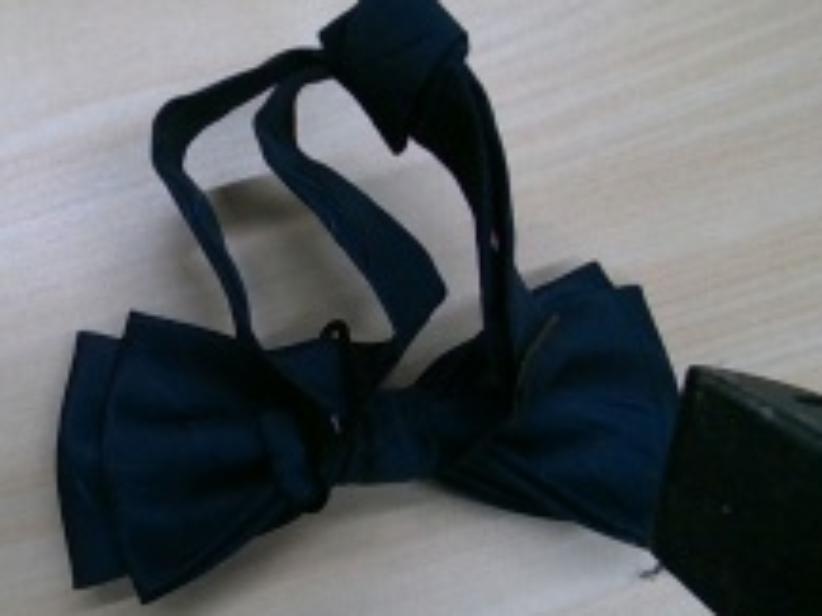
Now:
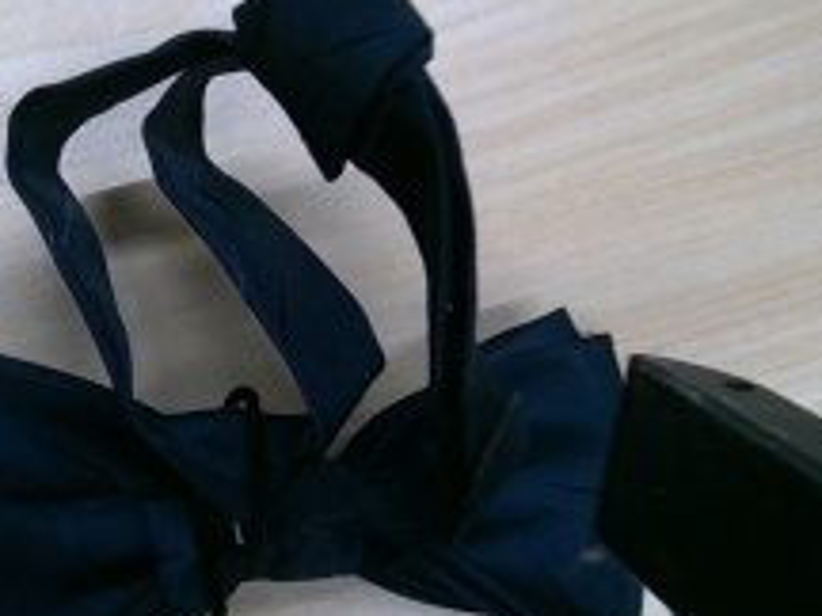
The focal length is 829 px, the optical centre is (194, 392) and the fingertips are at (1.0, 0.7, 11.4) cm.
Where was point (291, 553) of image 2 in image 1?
[379, 451]
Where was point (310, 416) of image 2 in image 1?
[390, 343]
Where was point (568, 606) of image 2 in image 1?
[614, 499]
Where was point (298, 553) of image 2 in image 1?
[385, 451]
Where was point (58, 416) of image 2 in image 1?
[188, 357]
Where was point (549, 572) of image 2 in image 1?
[596, 472]
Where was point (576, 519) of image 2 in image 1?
[620, 433]
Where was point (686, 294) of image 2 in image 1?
[706, 252]
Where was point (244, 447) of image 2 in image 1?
[338, 367]
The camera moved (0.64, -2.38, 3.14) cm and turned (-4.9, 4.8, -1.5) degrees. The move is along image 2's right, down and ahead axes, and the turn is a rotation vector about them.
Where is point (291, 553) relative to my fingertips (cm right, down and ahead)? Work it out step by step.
In image 1: (379, 451)
Lens distortion: small
With the camera's turn undone = (379, 451) rotated by (4.9, -4.8, 1.5) degrees = (306, 383)
Disparity in y = 383 - 553 = -170 px
Pixels from centre = 383 - 392 = -9 px
Depth = (focal length × move down - pixels from centre × move ahead) / disparity = (829 × (-2.38) - (-9) × 3.14) / (-170) = (-1973.02 - (-28.26)) / (-170) = -1944.76 / (-170) = 11.4 cm
Right of the camera = (x - centre x) × depth / focal length = (291 - 194) × 11.4 / 829 = 1.3 cm
Down from the camera = (y - centre y) × depth / focal length = (553 - 392) × 11.4 / 829 = 2.2 cm
Offset = (right, down, depth) - fingertips = (1.3, 2.2, 11.4) - (1.0, 0.7, 11.4) = (0.3, 1.5, 0.0) cm
Would closing now pinch that exact spot? maybe
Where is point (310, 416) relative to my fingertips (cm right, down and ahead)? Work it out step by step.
In image 1: (390, 343)
Lens distortion: small
With the camera's turn undone = (390, 343) rotated by (4.9, -4.8, 1.5) degrees = (321, 277)
Disparity in y = 277 - 416 = -139 px
Pixels from centre = 277 - 392 = -115 px
Depth = (focal length × move down - pixels from centre × move ahead) / disparity = (829 × (-2.38) - (-115) × 3.14) / (-139) = (-1973.02 - (-361.1)) / (-139) = -1611.92 / (-139) = 11.6 cm
Right of the camera = (x - centre x) × depth / focal length = (310 - 194) × 11.6 / 829 = 1.6 cm
Down from the camera = (y - centre y) × depth / focal length = (416 - 392) × 11.6 / 829 = 0.3 cm
Offset = (right, down, depth) - fingertips = (1.6, 0.3, 11.6) - (1.0, 0.7, 11.4) = (0.6, -0.4, 0.2) cm
Would closing now pinch that exact spot? yes
